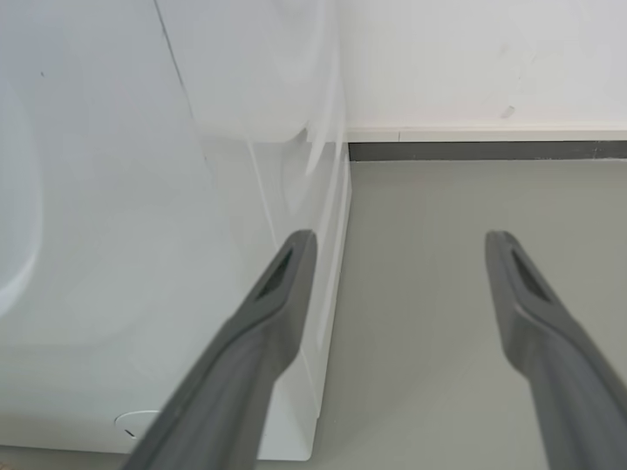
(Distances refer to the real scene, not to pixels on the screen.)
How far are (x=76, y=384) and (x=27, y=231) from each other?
16.3cm

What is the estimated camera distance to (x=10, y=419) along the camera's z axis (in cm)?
45.2

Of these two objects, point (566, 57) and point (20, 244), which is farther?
point (566, 57)

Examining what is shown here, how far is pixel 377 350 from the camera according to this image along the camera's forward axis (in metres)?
0.57

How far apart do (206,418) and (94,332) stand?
0.29 metres

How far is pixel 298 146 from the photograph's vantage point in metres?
0.39

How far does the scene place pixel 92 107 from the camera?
0.20m

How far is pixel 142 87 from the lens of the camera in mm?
187

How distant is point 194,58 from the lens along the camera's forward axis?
19.5 centimetres

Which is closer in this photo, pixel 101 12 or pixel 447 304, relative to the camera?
pixel 101 12

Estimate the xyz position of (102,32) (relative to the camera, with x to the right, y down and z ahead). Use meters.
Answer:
(-0.078, -0.076, 0.174)

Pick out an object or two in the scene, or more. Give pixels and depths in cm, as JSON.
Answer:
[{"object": "washing machine", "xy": [98, 171], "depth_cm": 22.1}, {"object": "grey floor", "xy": [623, 303], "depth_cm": 55.2}, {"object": "white wall", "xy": [536, 15], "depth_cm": 64.9}]

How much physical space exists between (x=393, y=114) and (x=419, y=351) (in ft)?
1.52

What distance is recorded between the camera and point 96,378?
1.220ft

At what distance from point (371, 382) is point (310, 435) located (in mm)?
114

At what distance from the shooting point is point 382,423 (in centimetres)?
50.0

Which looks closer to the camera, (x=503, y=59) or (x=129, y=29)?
(x=129, y=29)

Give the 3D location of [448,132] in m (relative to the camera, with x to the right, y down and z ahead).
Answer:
(0.259, -0.200, 0.802)
